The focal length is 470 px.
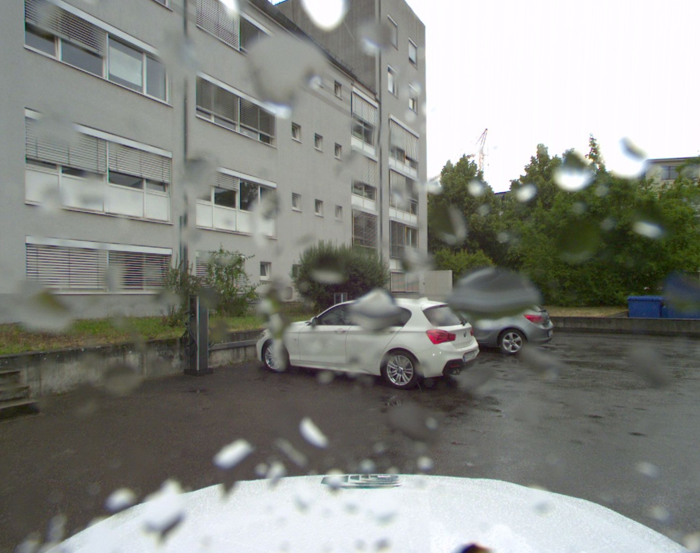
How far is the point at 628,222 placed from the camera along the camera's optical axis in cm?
2173

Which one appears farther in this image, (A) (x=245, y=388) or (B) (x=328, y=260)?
(B) (x=328, y=260)

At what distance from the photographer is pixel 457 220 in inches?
1624

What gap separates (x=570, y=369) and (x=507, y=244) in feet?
114

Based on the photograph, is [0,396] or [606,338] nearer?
[0,396]

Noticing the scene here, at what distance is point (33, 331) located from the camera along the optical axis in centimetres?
940

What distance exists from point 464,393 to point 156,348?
5.37 m

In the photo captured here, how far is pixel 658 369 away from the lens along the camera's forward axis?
9.41 meters

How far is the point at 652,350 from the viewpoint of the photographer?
11829 millimetres

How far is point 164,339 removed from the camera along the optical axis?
851cm

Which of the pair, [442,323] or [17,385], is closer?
[17,385]

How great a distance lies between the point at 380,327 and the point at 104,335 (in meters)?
5.42

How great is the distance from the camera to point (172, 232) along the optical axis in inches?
602

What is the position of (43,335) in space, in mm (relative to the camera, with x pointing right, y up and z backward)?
(-5700, -1092, -8797)

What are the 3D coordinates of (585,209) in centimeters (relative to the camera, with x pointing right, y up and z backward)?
(1156, 323, -2310)

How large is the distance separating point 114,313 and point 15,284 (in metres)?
2.59

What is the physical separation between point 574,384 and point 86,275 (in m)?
12.3

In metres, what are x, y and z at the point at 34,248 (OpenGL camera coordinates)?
(-7.83, 0.68, -11.86)

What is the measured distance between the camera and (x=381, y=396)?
7682mm

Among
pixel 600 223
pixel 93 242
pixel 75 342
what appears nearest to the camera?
pixel 75 342

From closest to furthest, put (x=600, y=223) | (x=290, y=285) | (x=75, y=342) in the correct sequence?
(x=75, y=342), (x=290, y=285), (x=600, y=223)

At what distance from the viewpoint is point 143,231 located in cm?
1441

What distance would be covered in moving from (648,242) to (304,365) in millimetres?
21033
